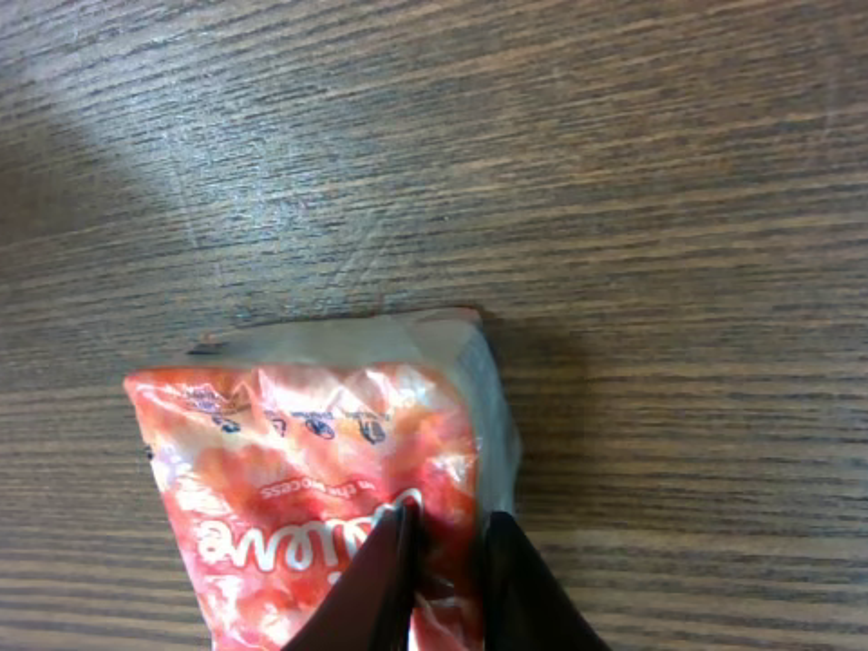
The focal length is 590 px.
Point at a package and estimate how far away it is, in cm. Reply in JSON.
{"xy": [319, 422], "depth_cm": 9.0}
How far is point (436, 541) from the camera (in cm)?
8.5
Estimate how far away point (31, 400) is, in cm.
13.7
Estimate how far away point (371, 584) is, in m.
0.068
